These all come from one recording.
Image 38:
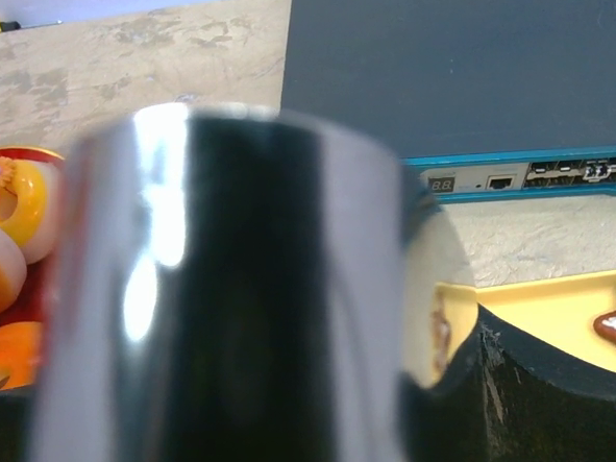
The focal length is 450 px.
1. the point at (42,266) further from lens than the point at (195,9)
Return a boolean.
false
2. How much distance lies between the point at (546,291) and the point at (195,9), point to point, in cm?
approximately 40.7 cm
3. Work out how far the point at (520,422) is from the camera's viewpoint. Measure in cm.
approximately 7.5 cm
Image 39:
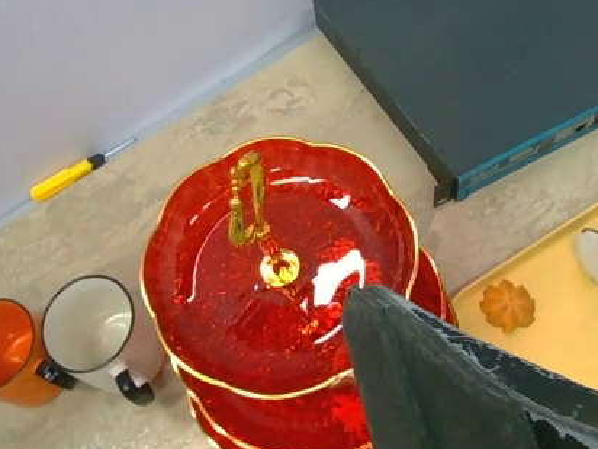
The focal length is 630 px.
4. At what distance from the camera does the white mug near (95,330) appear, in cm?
approximately 56.8 cm
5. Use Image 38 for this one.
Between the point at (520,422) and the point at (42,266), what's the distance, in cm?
approximately 30.8 cm
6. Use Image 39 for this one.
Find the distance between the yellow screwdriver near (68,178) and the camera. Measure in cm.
approximately 71.3 cm
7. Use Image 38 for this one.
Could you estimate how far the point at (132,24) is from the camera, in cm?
approximately 45.7 cm
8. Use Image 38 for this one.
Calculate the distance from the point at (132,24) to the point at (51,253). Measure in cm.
approximately 26.7 cm
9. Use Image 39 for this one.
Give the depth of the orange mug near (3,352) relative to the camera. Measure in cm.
approximately 58.7 cm
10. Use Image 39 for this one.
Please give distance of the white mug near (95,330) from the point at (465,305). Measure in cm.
approximately 33.5 cm
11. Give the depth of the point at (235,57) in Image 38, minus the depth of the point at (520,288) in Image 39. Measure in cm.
-17.4 cm
